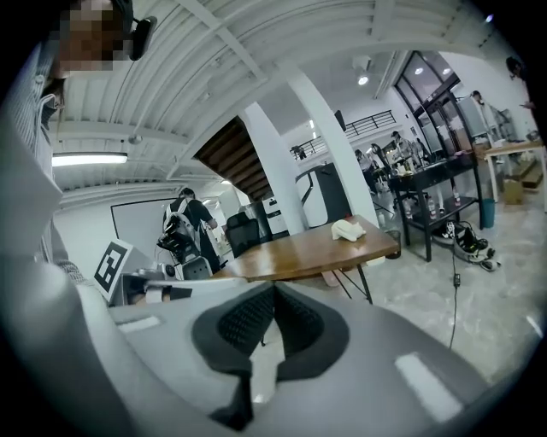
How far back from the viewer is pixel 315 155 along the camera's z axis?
572.0 cm

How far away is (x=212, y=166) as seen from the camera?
2.688m

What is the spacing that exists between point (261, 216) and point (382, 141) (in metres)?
7.145

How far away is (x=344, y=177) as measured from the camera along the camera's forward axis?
46.12 inches

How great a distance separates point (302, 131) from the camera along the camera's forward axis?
6135 mm

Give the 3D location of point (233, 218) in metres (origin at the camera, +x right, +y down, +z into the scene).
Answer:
(-0.552, 0.014, 1.707)

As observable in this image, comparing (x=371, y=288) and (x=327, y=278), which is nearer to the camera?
(x=371, y=288)

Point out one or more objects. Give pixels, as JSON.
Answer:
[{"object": "backpack", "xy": [185, 224]}]

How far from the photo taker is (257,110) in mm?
2303

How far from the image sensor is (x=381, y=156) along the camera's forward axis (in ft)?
5.405

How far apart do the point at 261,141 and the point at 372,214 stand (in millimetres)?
1729

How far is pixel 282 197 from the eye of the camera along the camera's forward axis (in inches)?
69.95

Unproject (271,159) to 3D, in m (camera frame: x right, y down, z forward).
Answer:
(-0.045, -0.901, 1.869)

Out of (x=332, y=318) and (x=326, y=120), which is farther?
(x=326, y=120)

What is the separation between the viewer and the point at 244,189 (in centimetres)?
354.5

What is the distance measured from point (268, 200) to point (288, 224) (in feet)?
2.895

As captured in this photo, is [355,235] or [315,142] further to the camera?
[315,142]

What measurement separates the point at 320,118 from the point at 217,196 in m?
4.118
